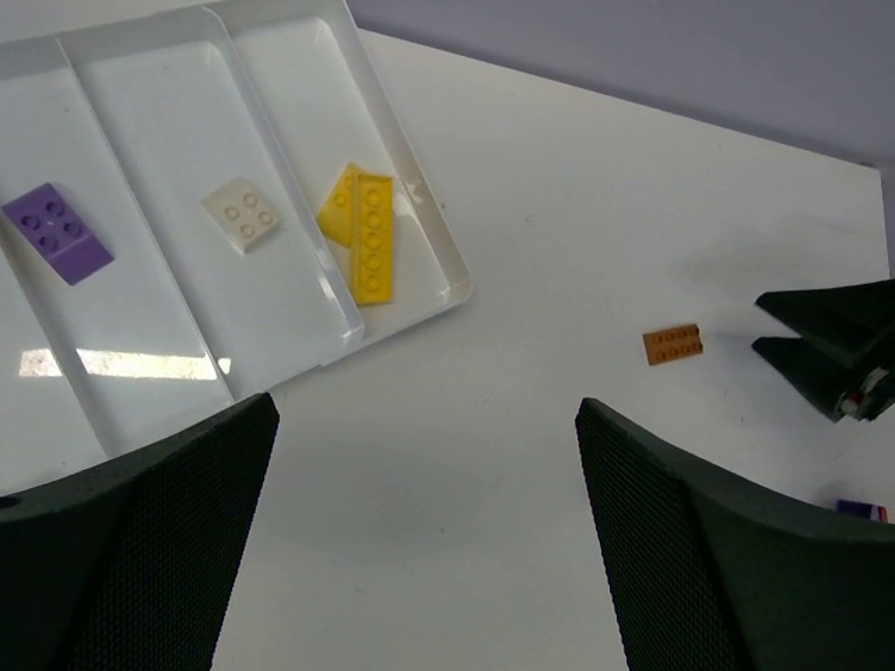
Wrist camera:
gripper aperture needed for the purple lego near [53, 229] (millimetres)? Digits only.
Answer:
32
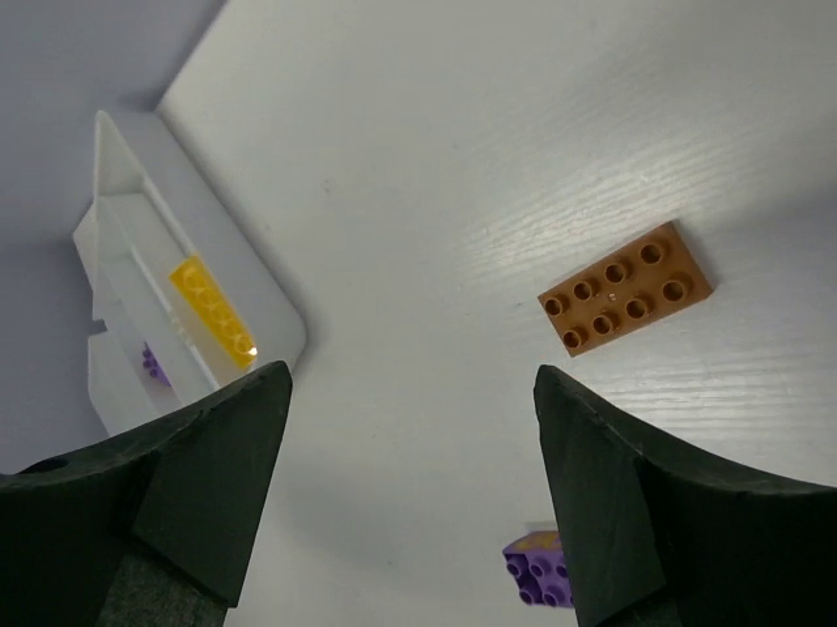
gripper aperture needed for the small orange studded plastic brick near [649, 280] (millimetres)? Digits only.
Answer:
30
